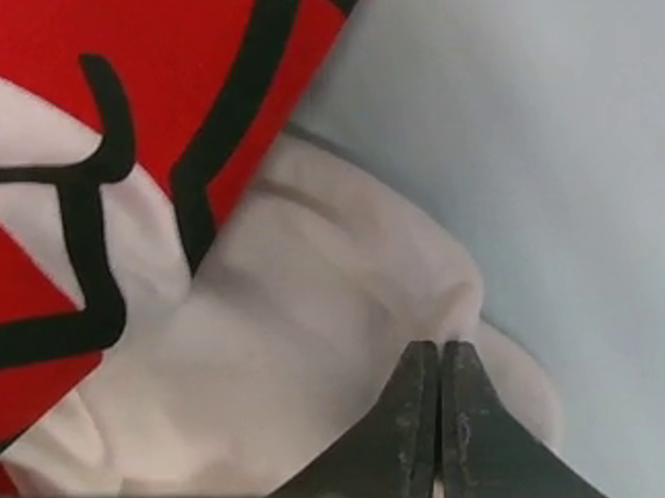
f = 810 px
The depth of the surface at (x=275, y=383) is 15.4 centimeters.
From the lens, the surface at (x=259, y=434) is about 15.4 centimeters away.
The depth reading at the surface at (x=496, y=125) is 15.3 centimeters.
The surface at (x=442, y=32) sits 15.3 centimeters from the camera.
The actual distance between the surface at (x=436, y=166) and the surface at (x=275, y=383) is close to 5.2 centimeters.
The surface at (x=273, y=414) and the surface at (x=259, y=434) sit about 0.5 centimeters from each other.
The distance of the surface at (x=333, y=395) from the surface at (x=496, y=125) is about 6.0 centimeters.
